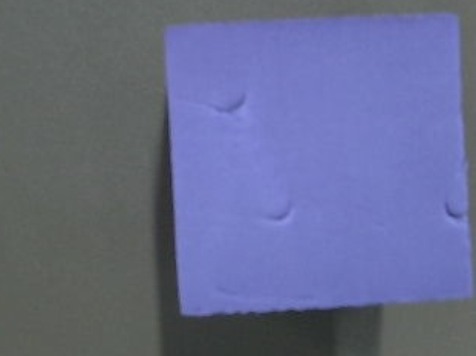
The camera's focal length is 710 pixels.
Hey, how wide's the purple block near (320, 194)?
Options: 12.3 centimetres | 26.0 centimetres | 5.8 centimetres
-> 5.8 centimetres
